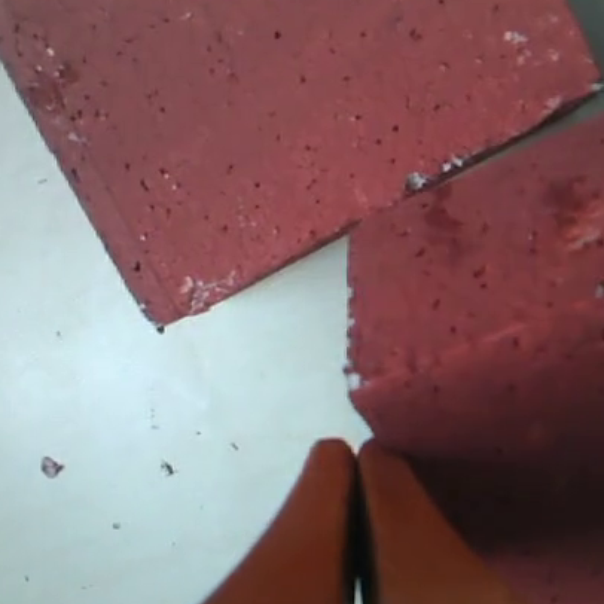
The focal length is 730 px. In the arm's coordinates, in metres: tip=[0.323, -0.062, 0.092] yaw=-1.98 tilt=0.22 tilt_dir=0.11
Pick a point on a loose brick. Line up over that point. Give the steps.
Loose brick: at (589, 423)
Spot straight below the gripper: (391, 348)
Gap right in the picture: about 0.034 m
Gap up in the picture: about 0.018 m, ignoring height (the point only appears below the landing spot because of the viewpoint)
Picture right, in the arm's axes = (cos(yaw), sin(yaw)) = (cos(-1.98), sin(-1.98)) = (-0.398, -0.917)
Picture up, in the arm's axes = (-sin(yaw), cos(yaw)) = (0.917, -0.398)
Move = gap right * picture right + gap up * picture up = 0.034 * (-0.398, -0.917) + 0.018 * (0.917, -0.398) = (0.003, -0.038) m
New position = tip + move = (0.323, -0.062) + (0.003, -0.038) = (0.326, -0.100) m
Distance to move = sqrt(0.003^2 + (-0.038)^2) = 0.038 m
Lined up to begin with (within 0.02 m)? 0.038 >= 0.02, so no
